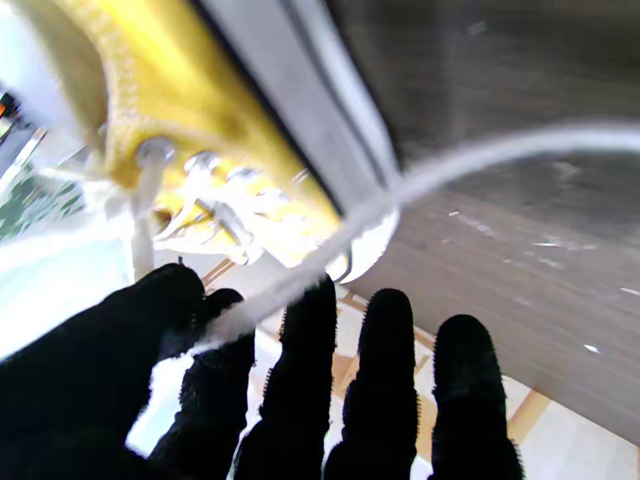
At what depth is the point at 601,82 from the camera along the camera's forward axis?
9.3 cm

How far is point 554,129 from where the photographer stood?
0.364 ft

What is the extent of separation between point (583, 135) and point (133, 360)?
0.124m

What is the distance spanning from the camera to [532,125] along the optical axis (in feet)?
0.375

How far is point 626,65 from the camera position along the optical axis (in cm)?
8.7

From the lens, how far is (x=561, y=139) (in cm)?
11.3

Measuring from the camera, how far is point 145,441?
426 mm

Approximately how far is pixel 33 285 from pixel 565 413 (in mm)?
792

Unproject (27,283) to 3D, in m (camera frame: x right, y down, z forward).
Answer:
(-0.543, 0.079, 0.608)

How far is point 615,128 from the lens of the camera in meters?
0.101

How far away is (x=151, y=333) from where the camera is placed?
0.214ft

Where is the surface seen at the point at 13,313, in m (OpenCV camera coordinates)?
(-0.549, 0.131, 0.578)

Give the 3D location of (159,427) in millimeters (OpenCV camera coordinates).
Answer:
(-206, 240, 432)

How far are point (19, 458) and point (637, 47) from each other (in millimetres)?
129

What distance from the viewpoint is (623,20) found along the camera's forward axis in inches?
3.14
